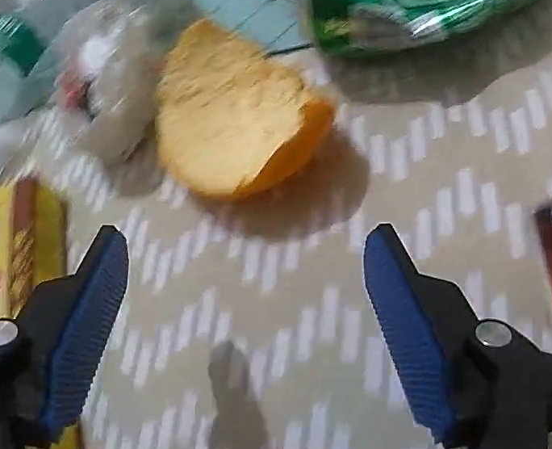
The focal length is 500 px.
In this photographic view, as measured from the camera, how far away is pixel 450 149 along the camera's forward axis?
0.15 metres

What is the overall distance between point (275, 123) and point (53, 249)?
10.7cm

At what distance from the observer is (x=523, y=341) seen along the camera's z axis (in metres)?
0.08

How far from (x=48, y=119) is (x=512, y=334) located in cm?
25.9

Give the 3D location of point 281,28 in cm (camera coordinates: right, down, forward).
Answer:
(0.3, -8.9, 21.7)

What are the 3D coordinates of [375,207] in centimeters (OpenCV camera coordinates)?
(3.2, -0.5, 15.7)

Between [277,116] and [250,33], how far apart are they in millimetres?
86

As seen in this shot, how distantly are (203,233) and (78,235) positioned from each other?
0.06 m

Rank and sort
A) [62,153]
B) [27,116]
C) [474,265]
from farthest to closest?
[27,116]
[62,153]
[474,265]

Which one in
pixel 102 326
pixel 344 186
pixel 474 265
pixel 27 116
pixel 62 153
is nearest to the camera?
pixel 102 326

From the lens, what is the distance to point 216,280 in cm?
16.9

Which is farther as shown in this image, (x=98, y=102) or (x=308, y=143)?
(x=98, y=102)

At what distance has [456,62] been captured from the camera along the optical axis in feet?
0.55

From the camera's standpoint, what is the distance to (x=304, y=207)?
16.8 cm

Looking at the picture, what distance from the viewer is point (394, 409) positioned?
12.8 cm

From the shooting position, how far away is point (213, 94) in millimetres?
181

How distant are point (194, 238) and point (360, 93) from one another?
0.08 meters

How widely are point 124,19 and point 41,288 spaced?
0.444 ft

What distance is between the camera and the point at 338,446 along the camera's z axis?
12.9 cm

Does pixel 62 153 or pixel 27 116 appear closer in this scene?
pixel 62 153

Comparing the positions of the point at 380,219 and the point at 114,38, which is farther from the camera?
the point at 114,38

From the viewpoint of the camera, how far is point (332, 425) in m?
0.13

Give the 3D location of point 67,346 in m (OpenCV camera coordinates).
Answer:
(-0.036, 0.023, 0.081)
